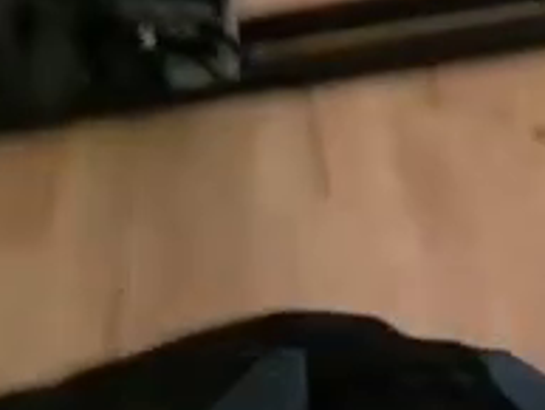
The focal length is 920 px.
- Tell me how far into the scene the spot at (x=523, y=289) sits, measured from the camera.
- Roughly 19.7 inches from the viewpoint.
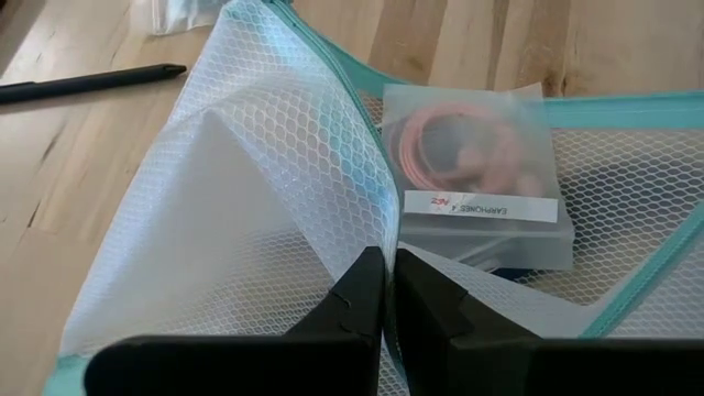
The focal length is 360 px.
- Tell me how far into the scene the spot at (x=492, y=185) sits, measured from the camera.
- Roughly 8.3 inches from the viewpoint.
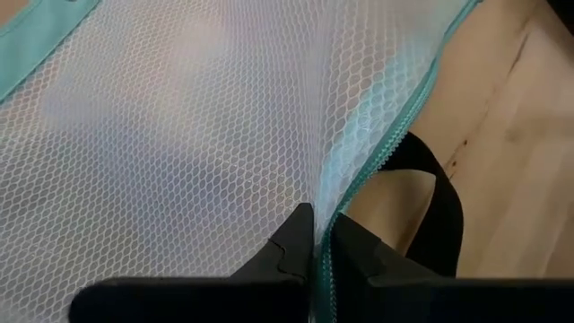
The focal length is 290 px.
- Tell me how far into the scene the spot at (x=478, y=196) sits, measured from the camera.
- Roughly 11.5 inches from the viewpoint.
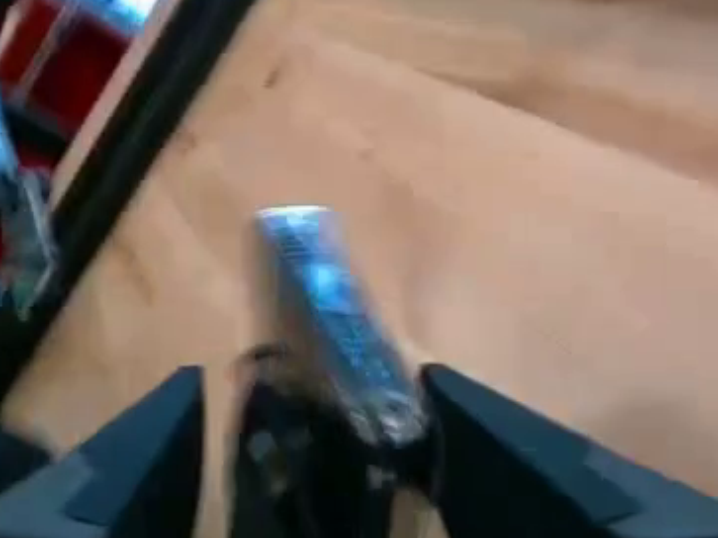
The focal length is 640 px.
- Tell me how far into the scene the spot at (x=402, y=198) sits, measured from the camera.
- Roughly 10.2 inches from the viewpoint.
